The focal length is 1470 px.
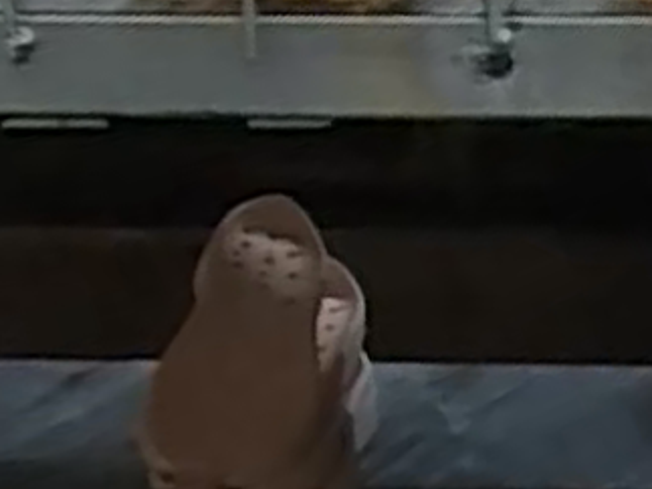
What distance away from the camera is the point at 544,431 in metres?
1.02

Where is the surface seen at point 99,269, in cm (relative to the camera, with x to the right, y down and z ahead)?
(-29.1, 3.2, 195.2)

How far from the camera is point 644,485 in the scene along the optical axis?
0.93m

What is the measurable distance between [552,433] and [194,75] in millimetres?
655

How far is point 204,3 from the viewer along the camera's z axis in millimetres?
409

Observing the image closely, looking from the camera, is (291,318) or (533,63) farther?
(291,318)

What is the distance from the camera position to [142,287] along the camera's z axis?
6.355 feet

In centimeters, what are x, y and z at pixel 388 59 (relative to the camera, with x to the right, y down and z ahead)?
(1.7, -5.1, 40.5)

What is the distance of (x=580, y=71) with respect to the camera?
1.313 ft

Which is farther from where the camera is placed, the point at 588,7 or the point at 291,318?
the point at 291,318

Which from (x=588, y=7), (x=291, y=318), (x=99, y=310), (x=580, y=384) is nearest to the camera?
(x=588, y=7)

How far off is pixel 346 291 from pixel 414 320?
0.58 m

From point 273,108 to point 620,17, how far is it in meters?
0.10

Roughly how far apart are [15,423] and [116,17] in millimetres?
713

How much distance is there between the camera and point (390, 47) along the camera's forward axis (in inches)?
15.95

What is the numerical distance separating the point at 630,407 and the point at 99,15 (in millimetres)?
715

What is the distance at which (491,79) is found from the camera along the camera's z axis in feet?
1.32

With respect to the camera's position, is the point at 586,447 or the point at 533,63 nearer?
the point at 533,63

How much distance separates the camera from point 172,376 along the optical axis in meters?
0.91

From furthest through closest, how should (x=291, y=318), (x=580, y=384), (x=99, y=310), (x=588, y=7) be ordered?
(x=99, y=310) > (x=580, y=384) > (x=291, y=318) > (x=588, y=7)

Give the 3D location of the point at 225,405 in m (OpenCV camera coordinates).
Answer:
(-0.060, 0.096, 0.901)

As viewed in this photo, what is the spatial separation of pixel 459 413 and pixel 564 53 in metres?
0.69

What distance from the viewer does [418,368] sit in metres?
1.13
